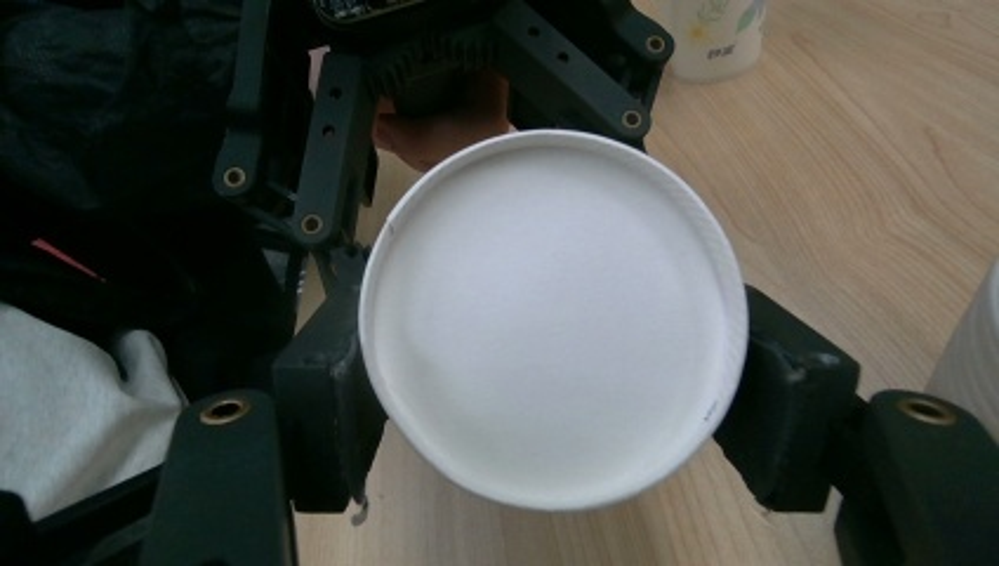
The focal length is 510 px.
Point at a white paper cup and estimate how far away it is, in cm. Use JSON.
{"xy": [552, 295], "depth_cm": 7.9}
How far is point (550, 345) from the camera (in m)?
0.078
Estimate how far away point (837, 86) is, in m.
0.279
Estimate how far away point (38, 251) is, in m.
0.312
